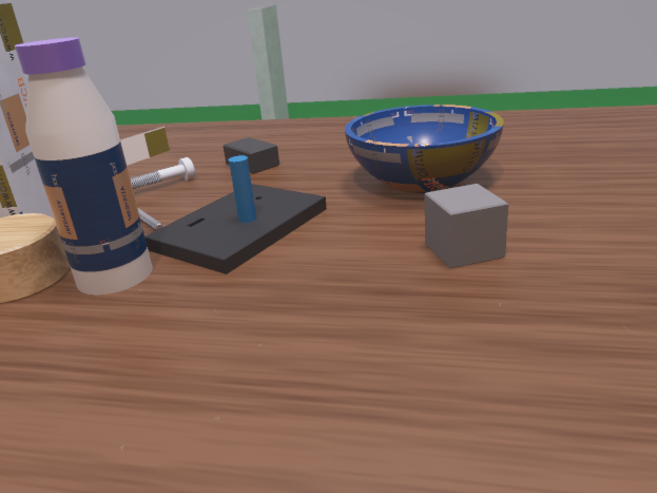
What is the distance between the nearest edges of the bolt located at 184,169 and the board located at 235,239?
approx. 0.071 m

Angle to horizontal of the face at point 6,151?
approx. 90 degrees

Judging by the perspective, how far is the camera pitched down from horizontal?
approx. 27 degrees

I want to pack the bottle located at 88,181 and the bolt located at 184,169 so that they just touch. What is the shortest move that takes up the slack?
approx. 0.116 m

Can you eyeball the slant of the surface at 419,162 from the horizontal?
approx. 72 degrees

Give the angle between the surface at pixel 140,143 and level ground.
approx. 90 degrees

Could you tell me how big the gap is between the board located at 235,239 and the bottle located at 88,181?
approx. 0.010 m

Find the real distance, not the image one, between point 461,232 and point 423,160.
approx. 0.085 m

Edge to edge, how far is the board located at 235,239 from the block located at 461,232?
approx. 0.087 m

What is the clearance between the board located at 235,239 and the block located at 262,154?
approx. 0.050 m

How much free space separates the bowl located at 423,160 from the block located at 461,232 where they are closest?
approx. 0.045 m

